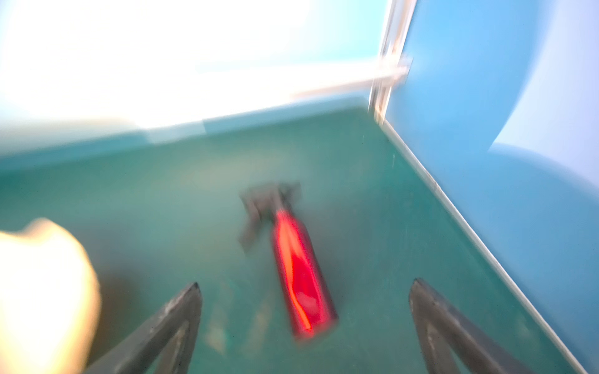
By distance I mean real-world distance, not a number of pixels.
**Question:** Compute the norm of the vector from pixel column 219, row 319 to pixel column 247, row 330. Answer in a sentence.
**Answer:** They're about 0.037 m apart.

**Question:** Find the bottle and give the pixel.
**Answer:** column 299, row 275

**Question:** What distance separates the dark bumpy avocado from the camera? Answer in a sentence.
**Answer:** I can't see the dark bumpy avocado here.

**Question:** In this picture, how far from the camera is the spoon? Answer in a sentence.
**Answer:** There isn't a spoon in this view.

